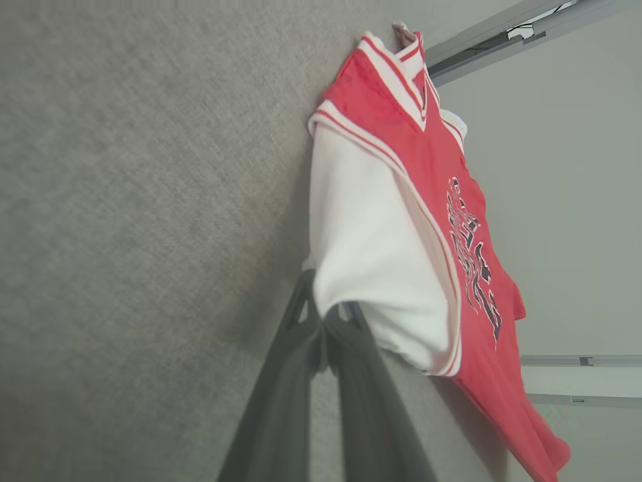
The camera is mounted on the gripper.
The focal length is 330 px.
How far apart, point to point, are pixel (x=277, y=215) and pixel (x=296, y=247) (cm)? 1.5 centimetres
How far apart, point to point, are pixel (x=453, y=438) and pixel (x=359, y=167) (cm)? 18.7 centimetres
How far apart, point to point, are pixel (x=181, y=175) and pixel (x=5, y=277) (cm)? 4.6 centimetres
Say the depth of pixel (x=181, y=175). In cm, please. 9.6 centimetres
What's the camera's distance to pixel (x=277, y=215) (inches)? 4.8 inches
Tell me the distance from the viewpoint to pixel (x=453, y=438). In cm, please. 21.2 centimetres
